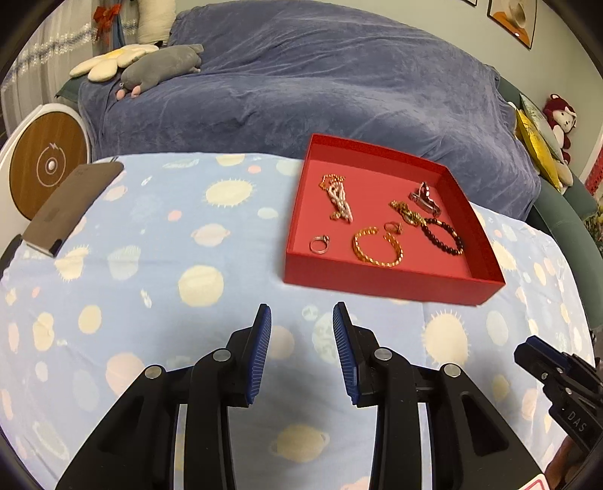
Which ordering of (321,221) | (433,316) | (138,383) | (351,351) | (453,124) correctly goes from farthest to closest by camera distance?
(453,124)
(321,221)
(433,316)
(351,351)
(138,383)

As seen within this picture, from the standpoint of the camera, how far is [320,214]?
28.2cm

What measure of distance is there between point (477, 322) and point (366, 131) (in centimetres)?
66.4

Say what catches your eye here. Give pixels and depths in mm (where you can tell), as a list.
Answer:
- red tray (385, 280): 195 mm
- silver ring (319, 244)
- brown phone-like slab (71, 207)
- pearl bracelet (340, 198)
- blue-covered sofa (320, 83): 735 mm
- small ring (392, 227)

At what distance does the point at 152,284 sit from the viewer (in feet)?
0.638

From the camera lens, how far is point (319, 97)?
0.644m

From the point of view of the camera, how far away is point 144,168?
308 mm

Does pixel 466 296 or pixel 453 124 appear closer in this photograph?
pixel 466 296

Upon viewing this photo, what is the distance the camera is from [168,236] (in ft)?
0.763

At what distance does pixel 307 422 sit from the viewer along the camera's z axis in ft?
0.471

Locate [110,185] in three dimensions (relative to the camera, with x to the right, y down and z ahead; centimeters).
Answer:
(-31.9, -11.3, 27.9)

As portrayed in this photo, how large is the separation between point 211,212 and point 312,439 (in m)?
0.257

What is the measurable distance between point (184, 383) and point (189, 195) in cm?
26.9

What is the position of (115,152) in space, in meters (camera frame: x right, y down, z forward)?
(-0.808, -0.434, 0.693)

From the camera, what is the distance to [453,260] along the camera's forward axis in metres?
0.262

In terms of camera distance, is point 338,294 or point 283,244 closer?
point 338,294

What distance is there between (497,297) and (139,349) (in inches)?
16.51

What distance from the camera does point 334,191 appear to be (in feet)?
0.995
